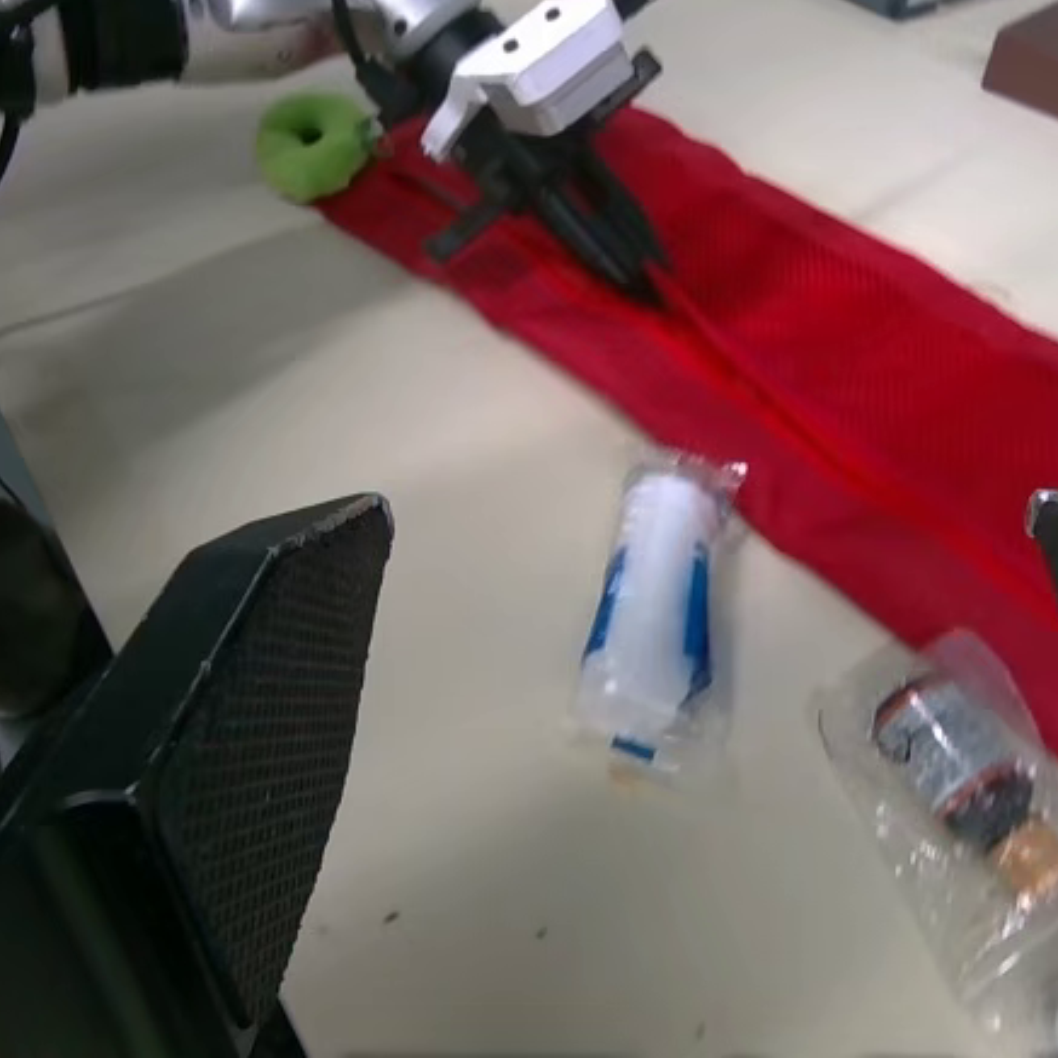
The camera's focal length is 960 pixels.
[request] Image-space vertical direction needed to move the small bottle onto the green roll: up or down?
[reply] Up.
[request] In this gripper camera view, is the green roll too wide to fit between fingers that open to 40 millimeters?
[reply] Yes.
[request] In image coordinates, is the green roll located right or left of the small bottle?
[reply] Left.
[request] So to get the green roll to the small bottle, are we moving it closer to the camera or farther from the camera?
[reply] Closer.
